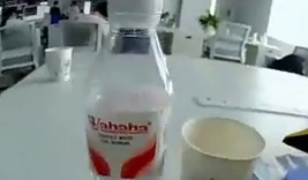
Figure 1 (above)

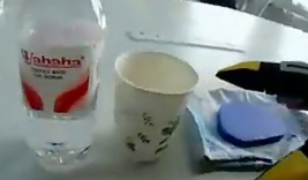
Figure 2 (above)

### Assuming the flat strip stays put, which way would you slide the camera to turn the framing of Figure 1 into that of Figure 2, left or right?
right

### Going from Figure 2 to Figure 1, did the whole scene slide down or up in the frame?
down

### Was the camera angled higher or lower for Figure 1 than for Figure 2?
higher

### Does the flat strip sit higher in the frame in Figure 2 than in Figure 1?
yes

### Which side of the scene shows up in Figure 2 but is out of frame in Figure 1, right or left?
right

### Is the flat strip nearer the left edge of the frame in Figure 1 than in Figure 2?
no

